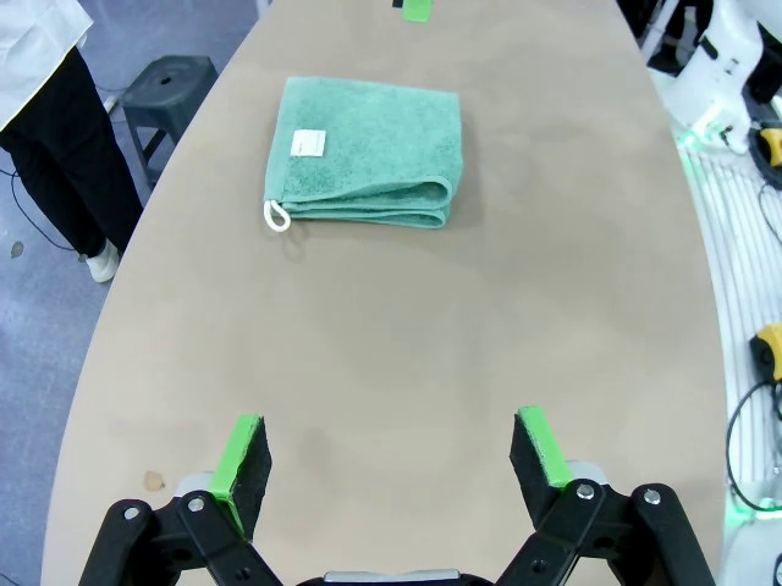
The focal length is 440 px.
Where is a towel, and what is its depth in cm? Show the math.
Position in the image: (364, 151)
Opposite edges: (270, 154), (461, 154)
Apparent size = 461 - 270 = 191 px
Actual size: about 18.3 cm
Depth = focal length * actual size / apparent size = 440 * 18.3 / 191 = 42.2 cm
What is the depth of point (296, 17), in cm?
54.7
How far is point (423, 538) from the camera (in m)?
0.29
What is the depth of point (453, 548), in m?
0.29
